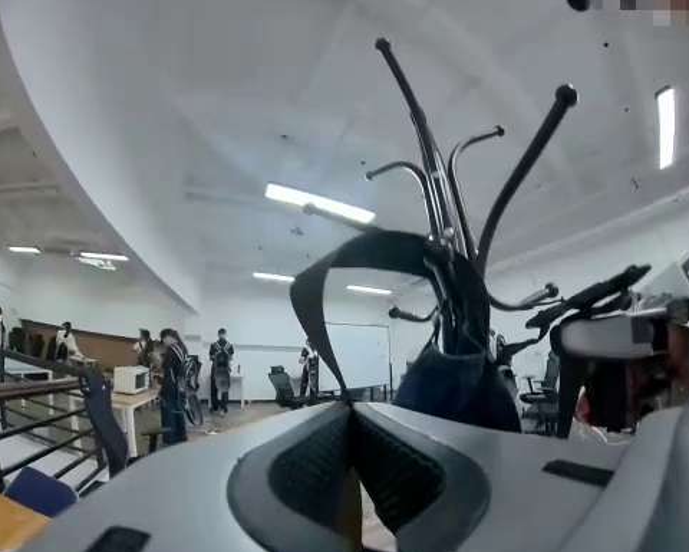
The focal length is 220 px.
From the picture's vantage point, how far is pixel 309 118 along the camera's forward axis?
2113 millimetres

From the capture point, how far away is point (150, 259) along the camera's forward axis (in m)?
2.00

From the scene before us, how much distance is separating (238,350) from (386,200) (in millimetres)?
4493

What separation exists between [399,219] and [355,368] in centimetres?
271.3

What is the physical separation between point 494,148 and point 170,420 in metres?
5.28

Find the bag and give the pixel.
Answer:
[457, 381]

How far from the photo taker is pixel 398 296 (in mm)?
6069

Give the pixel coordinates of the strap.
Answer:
(326, 262)

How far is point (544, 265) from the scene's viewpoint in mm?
3312

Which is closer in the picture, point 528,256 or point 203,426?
point 203,426

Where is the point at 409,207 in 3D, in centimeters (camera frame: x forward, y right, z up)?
(358.4, 111.2, 118.8)

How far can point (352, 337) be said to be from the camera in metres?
3.00

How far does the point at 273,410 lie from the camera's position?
4041 mm

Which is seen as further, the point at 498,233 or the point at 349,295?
the point at 349,295

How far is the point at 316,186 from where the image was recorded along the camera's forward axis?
3.08m

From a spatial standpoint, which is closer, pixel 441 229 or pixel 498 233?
pixel 441 229

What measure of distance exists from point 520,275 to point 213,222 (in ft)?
19.66

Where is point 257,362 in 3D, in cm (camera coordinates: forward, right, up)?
(469.4, -207.6, -203.2)

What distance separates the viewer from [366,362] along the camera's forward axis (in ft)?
9.76
